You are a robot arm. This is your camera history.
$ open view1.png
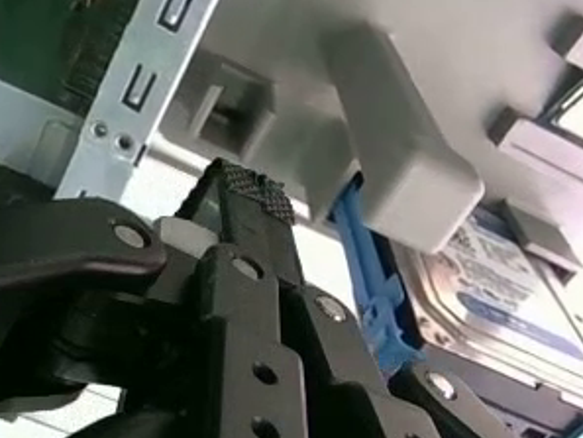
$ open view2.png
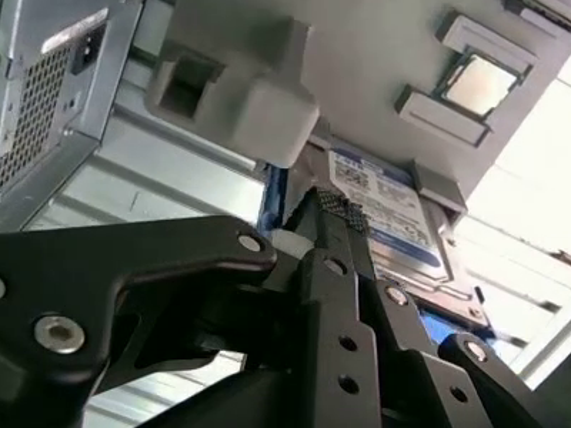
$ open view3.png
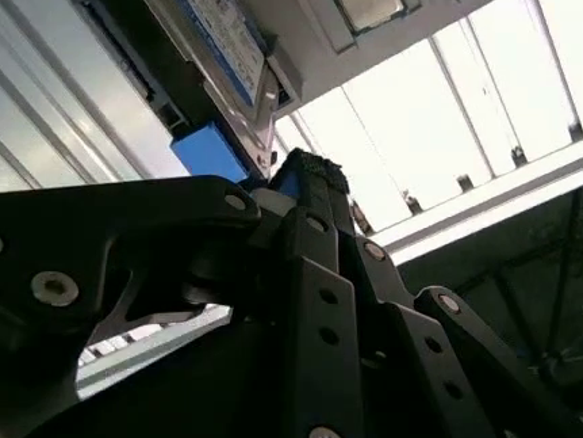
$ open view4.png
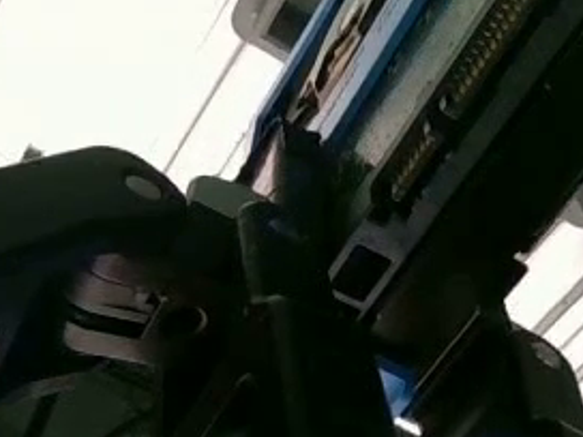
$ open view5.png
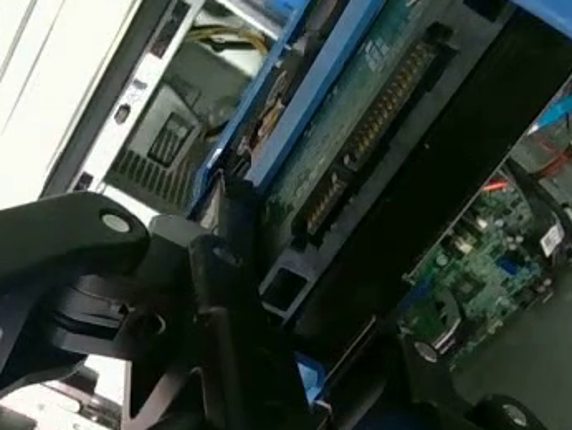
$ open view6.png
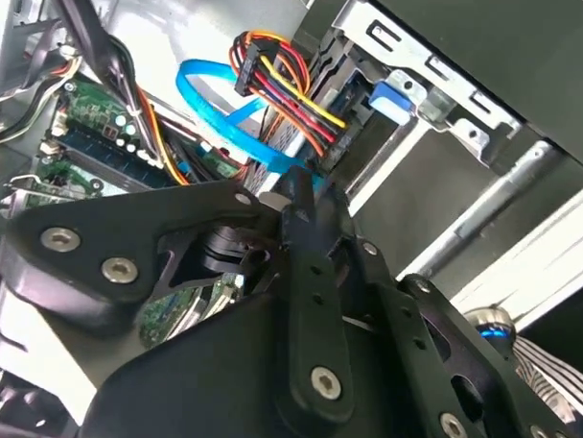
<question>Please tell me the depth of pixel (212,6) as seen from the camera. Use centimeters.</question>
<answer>27.0 centimeters.</answer>
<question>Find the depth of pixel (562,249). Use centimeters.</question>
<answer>38.7 centimeters.</answer>
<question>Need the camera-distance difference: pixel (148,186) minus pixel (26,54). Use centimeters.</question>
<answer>8.9 centimeters.</answer>
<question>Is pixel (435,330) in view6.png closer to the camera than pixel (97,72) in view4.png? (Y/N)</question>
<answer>Y.</answer>
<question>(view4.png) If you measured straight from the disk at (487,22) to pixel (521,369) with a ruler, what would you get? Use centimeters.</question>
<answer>4.8 centimeters.</answer>
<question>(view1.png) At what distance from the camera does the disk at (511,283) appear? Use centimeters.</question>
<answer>33.1 centimeters.</answer>
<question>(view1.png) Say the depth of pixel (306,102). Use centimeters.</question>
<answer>37.0 centimeters.</answer>
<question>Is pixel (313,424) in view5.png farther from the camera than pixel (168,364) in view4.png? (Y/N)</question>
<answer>N.</answer>
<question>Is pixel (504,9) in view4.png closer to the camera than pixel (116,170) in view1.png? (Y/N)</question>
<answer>Y.</answer>
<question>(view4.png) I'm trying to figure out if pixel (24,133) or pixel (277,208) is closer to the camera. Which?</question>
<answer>Pixel (277,208).</answer>
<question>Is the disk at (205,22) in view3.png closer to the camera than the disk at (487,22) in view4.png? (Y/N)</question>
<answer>N.</answer>
